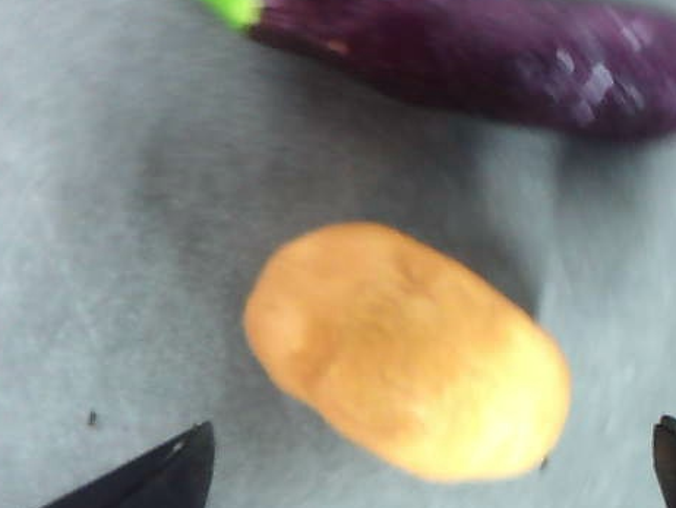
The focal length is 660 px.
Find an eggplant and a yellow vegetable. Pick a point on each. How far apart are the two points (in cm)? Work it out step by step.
Eggplant: pixel (607, 71), depth ≈ 19.7 cm
Yellow vegetable: pixel (429, 371), depth ≈ 16.7 cm
Difference in the image plane ≈ 10.1 cm
Depth difference = 19.7 - 16.7 = 3.0 cm
Straight-line distance = √(difference in the image plane² + depth difference²) = √(10.1² + 3.0²) = 10.5 cm
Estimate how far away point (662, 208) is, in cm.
24.7
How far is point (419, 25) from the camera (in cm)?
18.7
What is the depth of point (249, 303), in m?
0.177
